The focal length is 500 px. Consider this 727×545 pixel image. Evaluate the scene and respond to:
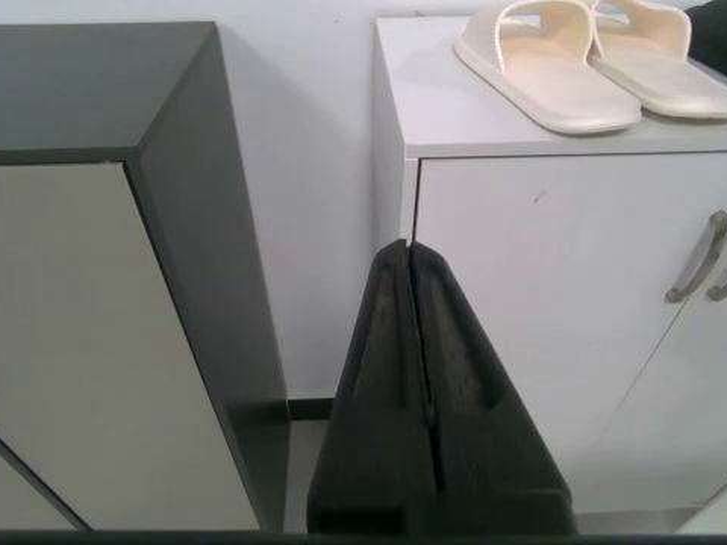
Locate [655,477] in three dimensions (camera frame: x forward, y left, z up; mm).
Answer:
(637, -384, -271)

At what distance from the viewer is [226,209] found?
1.675 ft

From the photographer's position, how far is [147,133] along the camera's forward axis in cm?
30.7

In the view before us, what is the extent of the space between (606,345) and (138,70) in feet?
1.460

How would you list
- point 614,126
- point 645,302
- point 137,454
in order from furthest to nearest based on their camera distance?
point 137,454 → point 645,302 → point 614,126

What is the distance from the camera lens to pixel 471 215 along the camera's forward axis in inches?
12.52

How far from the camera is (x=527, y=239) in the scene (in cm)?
33.5

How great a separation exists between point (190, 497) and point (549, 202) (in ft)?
1.884

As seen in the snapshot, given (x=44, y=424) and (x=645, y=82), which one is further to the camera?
(x=44, y=424)

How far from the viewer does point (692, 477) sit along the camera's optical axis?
641 millimetres

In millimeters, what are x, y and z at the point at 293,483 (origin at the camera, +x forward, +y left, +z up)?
(891, 128, -385)

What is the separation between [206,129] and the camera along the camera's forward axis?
438 mm

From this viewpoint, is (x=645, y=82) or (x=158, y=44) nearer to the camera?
(x=645, y=82)

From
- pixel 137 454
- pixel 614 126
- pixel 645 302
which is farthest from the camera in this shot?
pixel 137 454

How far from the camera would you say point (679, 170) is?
29.8 centimetres

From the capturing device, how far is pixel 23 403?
46.2 centimetres

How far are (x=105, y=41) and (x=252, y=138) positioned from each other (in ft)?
0.591

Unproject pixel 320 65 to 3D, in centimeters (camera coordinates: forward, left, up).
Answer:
(52.0, 4.5, 21.6)

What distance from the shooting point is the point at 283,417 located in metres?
0.900

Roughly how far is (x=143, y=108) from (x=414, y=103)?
0.588 ft

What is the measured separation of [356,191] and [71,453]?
44.1 cm

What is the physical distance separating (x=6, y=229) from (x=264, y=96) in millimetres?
299

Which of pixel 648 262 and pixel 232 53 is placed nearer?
pixel 648 262
